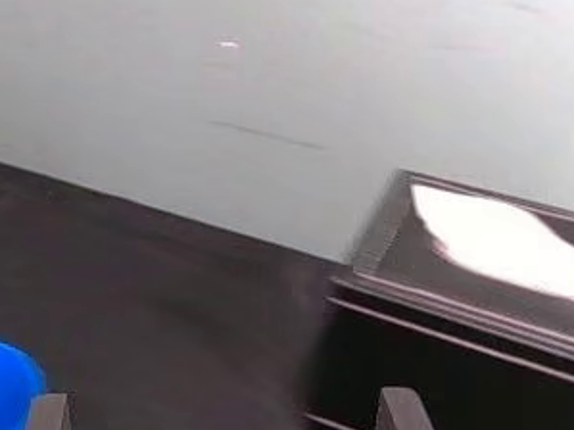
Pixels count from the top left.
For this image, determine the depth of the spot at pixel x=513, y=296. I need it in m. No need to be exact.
about 0.35 meters
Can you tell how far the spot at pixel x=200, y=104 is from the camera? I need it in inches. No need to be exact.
about 32 inches
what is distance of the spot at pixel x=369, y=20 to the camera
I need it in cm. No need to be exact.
about 71 centimeters
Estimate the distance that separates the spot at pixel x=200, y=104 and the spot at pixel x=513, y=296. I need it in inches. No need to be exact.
about 21 inches
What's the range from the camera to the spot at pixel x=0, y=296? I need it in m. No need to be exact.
about 0.45 meters
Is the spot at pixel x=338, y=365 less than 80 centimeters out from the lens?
yep
